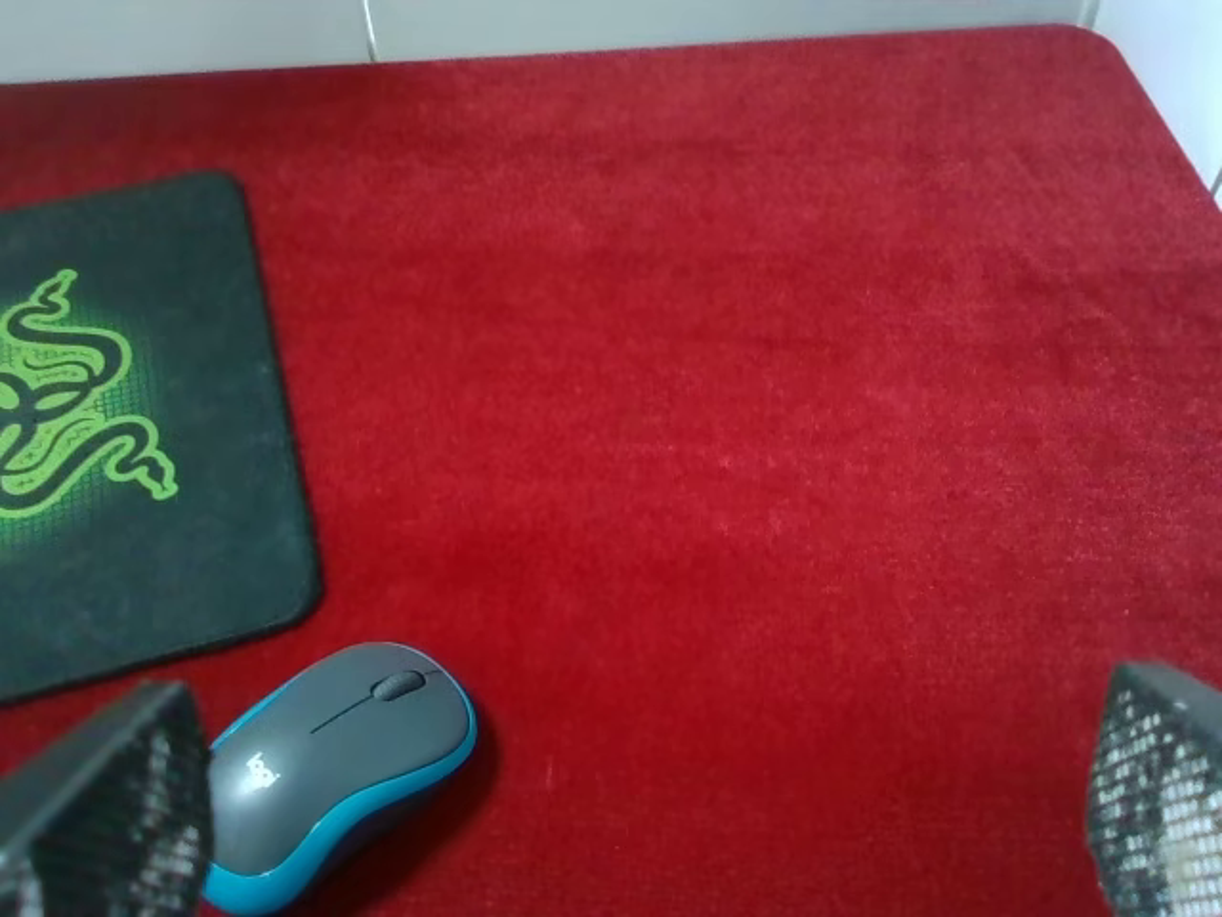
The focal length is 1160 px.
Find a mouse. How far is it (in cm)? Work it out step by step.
Position in the image: (344, 765)
Edges: (260, 702), (359, 824)
Size in the image = √((359 − 260)² + (824 − 702)²) = 157 px
Actual size ≈ 5.0 cm
Depth = focal length × actual size / size in the image = 1160 × 5.0 / 157 = 36.9 cm
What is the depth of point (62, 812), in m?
0.09
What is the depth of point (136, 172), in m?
0.59
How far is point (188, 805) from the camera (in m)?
0.12
